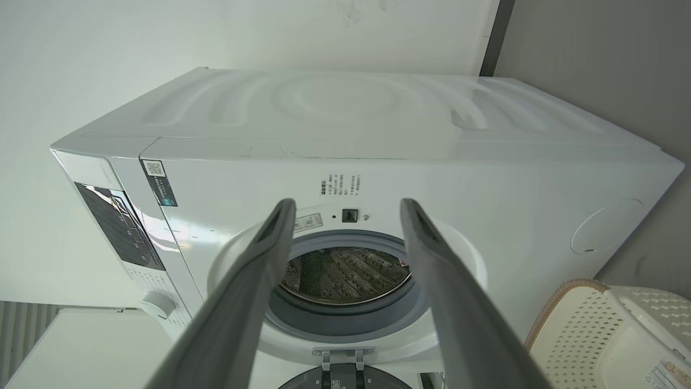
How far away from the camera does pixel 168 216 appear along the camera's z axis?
0.34 meters

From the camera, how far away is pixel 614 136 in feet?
1.29

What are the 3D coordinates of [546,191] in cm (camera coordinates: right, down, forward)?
(26.3, 0.1, 33.9)

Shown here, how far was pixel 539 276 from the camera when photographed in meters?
0.44

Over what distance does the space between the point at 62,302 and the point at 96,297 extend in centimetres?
21.6

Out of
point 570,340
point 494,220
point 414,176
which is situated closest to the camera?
point 414,176

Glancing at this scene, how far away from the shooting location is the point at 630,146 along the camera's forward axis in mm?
363

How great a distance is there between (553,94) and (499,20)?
302 mm

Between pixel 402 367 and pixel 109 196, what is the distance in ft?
2.21

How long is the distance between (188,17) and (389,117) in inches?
26.02

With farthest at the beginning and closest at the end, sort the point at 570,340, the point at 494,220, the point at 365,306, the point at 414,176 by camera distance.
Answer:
the point at 365,306 → the point at 570,340 → the point at 494,220 → the point at 414,176

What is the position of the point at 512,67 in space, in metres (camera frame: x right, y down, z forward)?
(0.473, -0.344, 0.731)

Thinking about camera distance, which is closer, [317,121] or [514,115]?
[317,121]

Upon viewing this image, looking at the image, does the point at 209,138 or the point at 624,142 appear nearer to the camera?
the point at 209,138

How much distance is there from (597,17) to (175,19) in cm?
96.6

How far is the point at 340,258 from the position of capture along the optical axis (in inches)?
35.14

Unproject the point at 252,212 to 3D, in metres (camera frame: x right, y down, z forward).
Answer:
(-0.114, 0.027, 0.338)

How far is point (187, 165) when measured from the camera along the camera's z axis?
297mm

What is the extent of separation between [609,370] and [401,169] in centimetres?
55.5

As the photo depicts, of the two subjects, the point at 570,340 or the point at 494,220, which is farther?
the point at 570,340

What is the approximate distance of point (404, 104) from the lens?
487mm

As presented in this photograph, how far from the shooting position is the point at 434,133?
37.2 cm

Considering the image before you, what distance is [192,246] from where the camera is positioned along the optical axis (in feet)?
1.22
